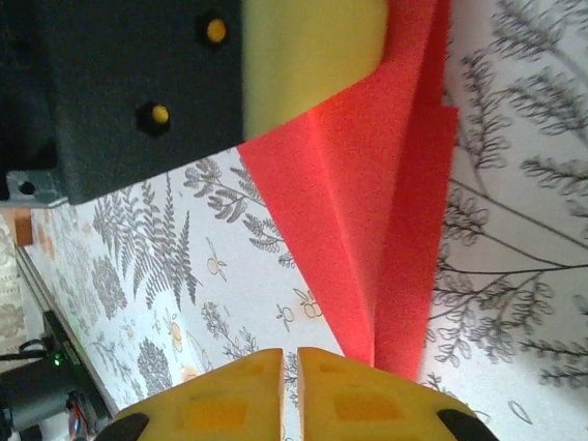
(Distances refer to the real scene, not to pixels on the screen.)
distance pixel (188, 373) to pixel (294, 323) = 10.9 centimeters.
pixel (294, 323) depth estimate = 15.3 centimeters.
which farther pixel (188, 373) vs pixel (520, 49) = Pixel (188, 373).
